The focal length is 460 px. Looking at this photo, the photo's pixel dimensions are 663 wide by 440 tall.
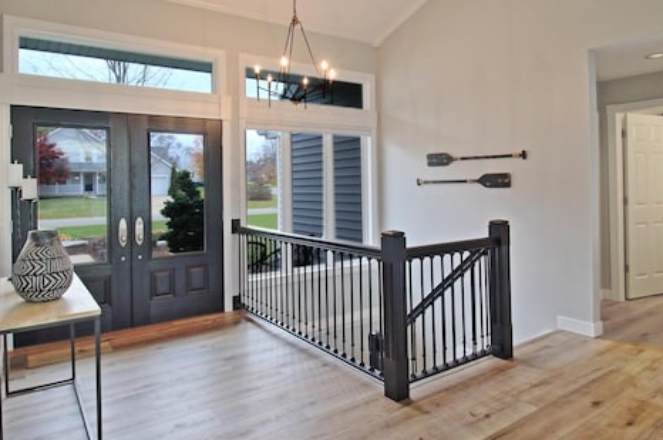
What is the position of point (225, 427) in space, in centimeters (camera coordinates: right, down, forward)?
(-61, 118, 268)

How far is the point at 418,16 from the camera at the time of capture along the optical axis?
5.52 metres

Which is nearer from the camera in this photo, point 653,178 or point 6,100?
point 6,100

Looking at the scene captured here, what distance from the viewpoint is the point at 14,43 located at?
3.71 metres

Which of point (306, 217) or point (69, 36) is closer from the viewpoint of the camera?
point (69, 36)

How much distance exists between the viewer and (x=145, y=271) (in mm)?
4491

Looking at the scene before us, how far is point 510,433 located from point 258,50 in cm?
437

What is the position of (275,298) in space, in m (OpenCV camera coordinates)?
(-0.64, 0.87, 5.17)

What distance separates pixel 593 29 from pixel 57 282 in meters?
4.54

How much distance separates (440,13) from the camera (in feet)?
17.2

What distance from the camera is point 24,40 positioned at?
3.83 metres

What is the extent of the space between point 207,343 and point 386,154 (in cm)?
345

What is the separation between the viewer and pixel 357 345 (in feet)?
18.2

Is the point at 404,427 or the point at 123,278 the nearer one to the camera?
the point at 404,427

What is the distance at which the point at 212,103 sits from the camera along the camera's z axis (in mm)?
4751

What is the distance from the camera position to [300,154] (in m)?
6.09

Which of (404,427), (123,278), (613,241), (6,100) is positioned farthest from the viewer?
(613,241)

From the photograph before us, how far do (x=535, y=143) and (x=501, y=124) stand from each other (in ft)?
1.42

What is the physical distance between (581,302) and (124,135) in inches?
177

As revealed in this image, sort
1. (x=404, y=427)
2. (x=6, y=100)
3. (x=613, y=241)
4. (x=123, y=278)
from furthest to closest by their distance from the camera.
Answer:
1. (x=613, y=241)
2. (x=123, y=278)
3. (x=6, y=100)
4. (x=404, y=427)

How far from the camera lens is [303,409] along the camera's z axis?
2.89 metres

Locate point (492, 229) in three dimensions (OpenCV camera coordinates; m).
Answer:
(1.26, 0.07, 3.62)

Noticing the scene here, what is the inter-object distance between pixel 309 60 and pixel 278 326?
3.23 meters
